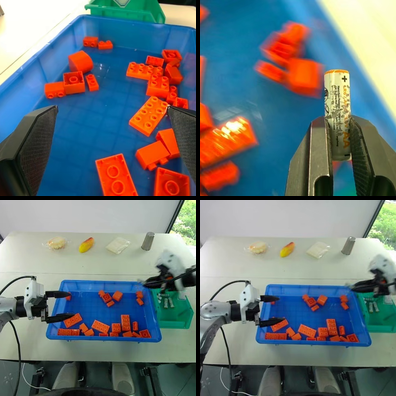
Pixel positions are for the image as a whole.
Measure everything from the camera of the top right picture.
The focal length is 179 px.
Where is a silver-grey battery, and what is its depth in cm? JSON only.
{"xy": [337, 113], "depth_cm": 9.2}
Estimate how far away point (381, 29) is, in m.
0.243
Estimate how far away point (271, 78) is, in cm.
20.0
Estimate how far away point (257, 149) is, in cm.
17.9
